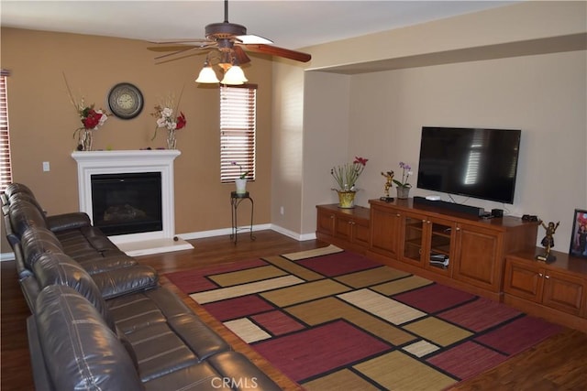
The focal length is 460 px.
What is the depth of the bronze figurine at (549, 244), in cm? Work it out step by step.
Endpoints: (549, 221), (546, 262)
True span ≈ 36.8 cm
Apparent span = √((549 − 546)² + (262 − 221)²) = 41 px
Distance = focal length × true span / apparent span = 460 × 36.8 / 41 = 412.9 cm
